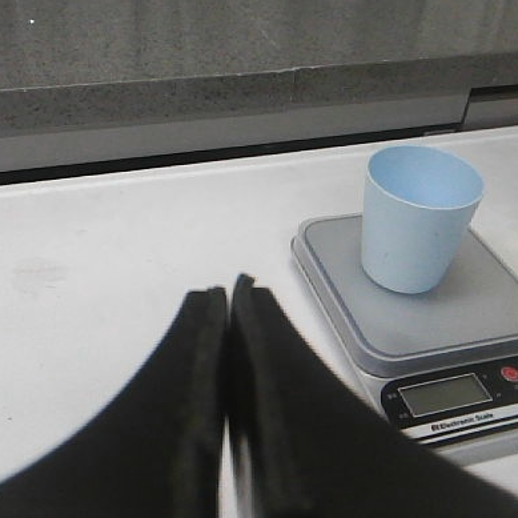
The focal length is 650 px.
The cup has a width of 6.4cm.
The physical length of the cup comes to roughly 10.1cm.
